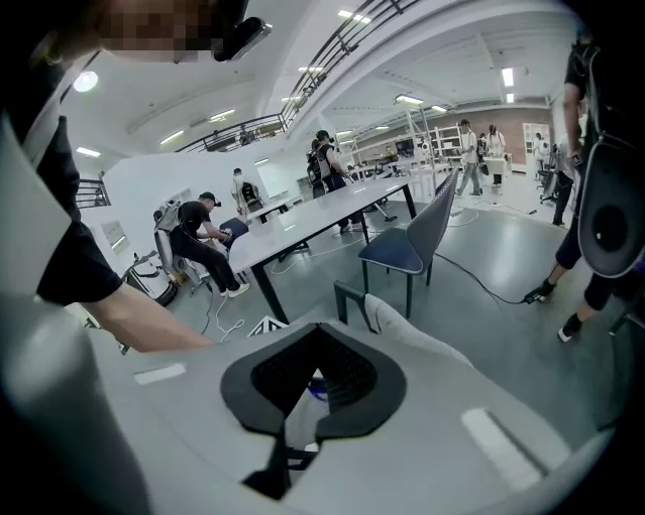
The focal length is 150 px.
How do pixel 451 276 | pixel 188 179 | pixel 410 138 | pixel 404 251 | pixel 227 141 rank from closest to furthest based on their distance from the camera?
pixel 404 251 < pixel 451 276 < pixel 410 138 < pixel 188 179 < pixel 227 141

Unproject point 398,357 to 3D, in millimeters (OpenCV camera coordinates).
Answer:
(37, 49, 63)

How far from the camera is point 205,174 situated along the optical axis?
8.733ft

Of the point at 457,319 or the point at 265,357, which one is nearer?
the point at 265,357

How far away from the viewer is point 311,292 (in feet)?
4.343

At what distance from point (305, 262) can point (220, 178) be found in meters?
3.012

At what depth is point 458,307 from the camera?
2.405 ft

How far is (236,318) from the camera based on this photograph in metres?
1.321

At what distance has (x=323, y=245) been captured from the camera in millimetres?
2040

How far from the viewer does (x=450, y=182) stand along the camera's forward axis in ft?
1.161

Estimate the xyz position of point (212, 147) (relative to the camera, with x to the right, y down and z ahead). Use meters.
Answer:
(-3.363, -3.348, 3.418)

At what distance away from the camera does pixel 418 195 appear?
2321 millimetres

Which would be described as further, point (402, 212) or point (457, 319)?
point (402, 212)

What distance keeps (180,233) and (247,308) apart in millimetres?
1002

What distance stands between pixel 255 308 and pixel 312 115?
420.9 centimetres

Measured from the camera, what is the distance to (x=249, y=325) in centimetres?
121.2

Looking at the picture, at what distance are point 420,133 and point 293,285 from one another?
9.680 ft

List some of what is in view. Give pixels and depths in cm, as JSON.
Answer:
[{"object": "dark blue chair", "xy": [407, 248], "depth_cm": 75.2}]
